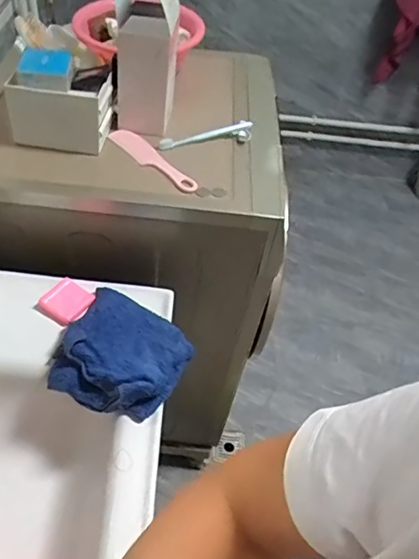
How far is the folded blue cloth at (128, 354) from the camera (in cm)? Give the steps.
Edges: (65, 328), (174, 389)
Physical size ≈ 18.9 cm
Size in pixels = √((174 − 65)² + (389 − 328)²) = 125 px
Focal length ≈ 510 px
Depth = focal length × physical size / size in pixels = 510 × 18.9 / 125 = 77.1 cm
